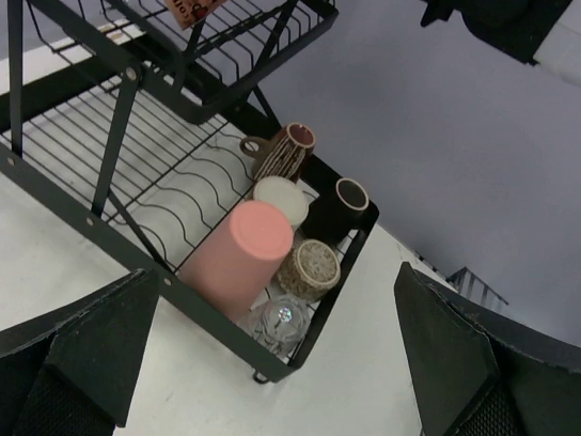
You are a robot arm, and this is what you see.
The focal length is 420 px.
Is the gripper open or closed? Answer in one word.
Open
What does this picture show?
A black wire rack on a white surface holds a pink cylindrical item, a clear glass item and several other small containers and cups, with dark gripper fingers at the bottom edges of the view.
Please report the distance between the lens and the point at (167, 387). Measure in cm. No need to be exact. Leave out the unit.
40
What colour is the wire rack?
The wire rack is black.
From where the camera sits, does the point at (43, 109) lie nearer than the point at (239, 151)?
Yes.
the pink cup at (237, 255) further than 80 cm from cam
No.
